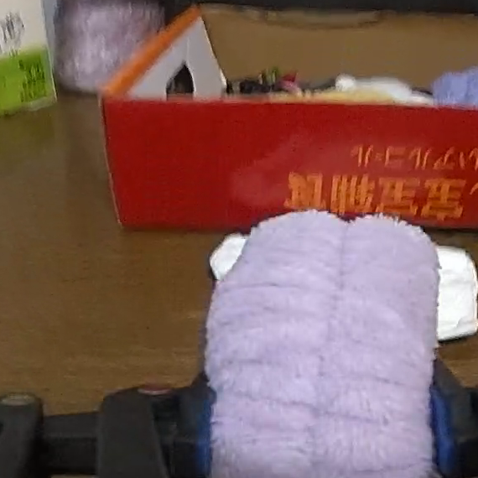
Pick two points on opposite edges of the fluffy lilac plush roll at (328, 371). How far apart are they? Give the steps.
Real size ≈ 4.4 cm
Edges: (204, 370), (433, 373)
Apparent size = √((433 - 204)² + (373 - 370)²) = 229 px
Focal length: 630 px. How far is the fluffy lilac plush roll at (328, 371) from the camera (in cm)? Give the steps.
Depth = focal length × real size / apparent size = 630 × 4.4 / 229 = 12.1 cm
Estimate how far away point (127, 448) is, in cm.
8.1
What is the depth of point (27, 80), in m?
0.462
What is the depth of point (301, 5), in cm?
48.3
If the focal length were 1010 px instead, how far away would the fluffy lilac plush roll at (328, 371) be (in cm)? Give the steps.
Depth = focal length × real size / apparent size = 1010 × 4.4 / 229 = 19.4 cm
